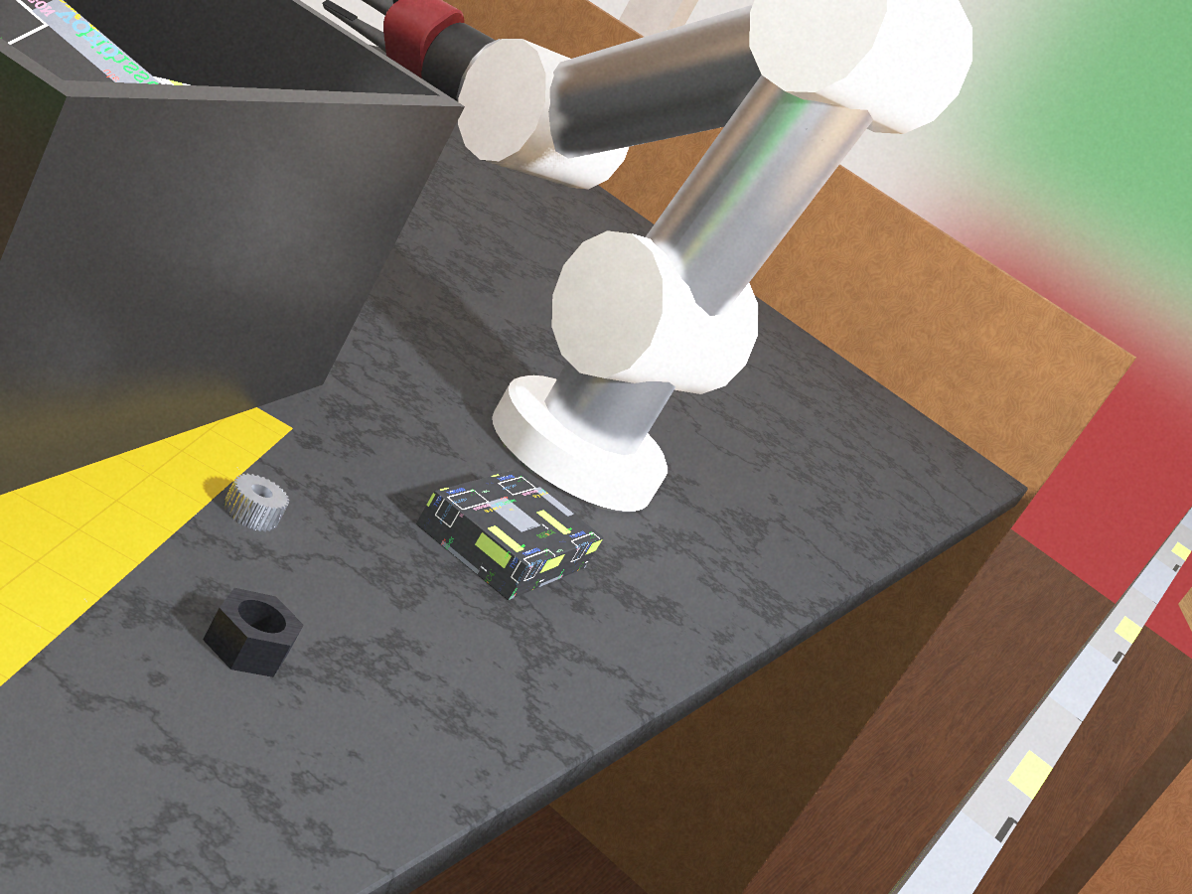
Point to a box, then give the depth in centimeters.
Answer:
(509,531), 91.5 centimeters

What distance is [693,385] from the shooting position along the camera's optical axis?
110.9 cm

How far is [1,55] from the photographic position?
588 mm

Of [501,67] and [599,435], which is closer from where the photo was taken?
[599,435]

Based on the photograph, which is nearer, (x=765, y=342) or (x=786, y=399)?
(x=786, y=399)

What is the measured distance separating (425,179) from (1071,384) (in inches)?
43.28

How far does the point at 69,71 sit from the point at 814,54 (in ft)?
1.52

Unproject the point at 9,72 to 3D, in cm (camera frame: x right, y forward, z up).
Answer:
(-23.5, 58.8, 15.0)

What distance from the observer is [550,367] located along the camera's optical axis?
1310 millimetres

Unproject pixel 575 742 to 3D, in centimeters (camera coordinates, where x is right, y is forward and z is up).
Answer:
(-1.1, 80.1, -16.1)

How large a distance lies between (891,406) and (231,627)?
127.6 centimetres

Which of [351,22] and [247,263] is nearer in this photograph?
[247,263]

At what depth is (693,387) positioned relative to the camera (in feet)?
3.66

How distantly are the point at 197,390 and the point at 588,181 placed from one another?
0.56 m

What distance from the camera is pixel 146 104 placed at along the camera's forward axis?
0.63 m

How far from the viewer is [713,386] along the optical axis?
3.678 ft

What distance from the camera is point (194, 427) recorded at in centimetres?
88.0

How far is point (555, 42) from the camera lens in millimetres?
2092
